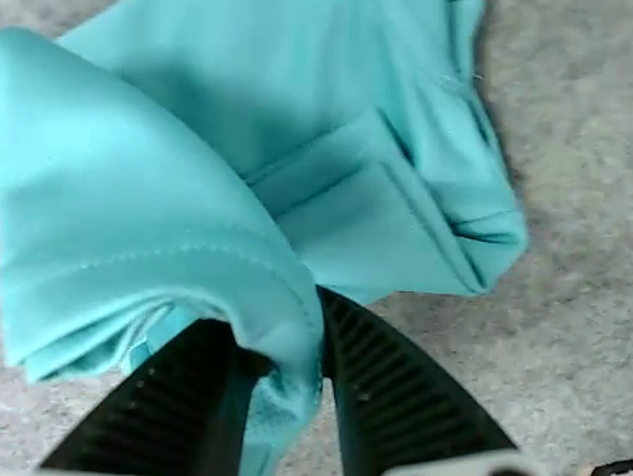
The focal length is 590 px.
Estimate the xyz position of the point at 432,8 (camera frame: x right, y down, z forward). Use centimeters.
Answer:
(3.6, -7.2, 18.2)

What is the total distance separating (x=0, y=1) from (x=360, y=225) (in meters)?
0.139

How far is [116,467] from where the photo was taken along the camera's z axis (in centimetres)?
8.2

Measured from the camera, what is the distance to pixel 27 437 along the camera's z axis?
0.855 feet

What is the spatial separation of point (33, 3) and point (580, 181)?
0.647ft

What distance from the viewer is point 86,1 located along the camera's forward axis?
188 millimetres

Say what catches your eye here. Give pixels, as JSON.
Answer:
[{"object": "teal shirt", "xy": [151, 225]}]

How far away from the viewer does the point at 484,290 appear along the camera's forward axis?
220 mm

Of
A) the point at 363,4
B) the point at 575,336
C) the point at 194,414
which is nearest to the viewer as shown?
the point at 194,414

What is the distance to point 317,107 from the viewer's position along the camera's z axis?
19.4 cm

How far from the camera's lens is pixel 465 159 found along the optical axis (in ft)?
0.653

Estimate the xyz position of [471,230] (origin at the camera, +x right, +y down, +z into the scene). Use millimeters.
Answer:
(55, -3, 210)

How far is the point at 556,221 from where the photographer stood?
0.221 m

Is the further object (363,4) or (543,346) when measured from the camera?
(543,346)

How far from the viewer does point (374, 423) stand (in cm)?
8.9

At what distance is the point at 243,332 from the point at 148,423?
0.092ft

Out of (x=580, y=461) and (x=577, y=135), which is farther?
(x=580, y=461)

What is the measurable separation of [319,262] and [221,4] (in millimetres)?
91
